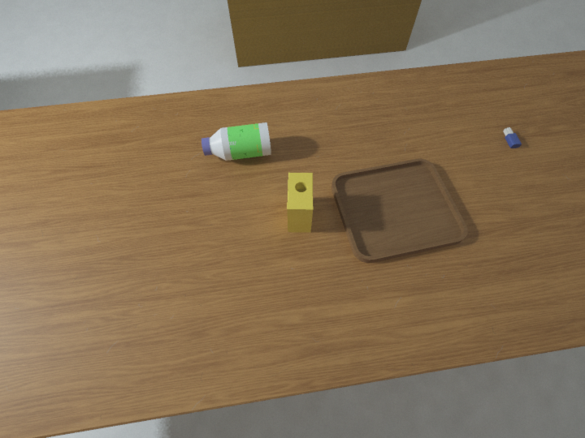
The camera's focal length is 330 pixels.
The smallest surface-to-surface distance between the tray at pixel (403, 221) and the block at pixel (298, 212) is 4 cm.
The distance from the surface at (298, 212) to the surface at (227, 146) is 18 cm.
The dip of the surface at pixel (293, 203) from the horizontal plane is 0 degrees.
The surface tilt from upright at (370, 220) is 90 degrees.
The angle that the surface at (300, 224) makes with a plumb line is 0 degrees.
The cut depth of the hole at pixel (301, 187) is 2 cm.
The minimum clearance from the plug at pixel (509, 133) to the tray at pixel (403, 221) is 16 cm.
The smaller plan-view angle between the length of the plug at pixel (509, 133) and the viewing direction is 5 degrees.
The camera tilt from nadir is 29 degrees.
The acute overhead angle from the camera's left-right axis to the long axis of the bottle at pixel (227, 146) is 9 degrees.
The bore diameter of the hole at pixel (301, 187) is 2 cm.
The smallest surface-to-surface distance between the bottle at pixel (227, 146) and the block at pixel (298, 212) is 9 cm.
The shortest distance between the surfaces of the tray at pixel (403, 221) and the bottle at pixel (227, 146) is 12 cm.
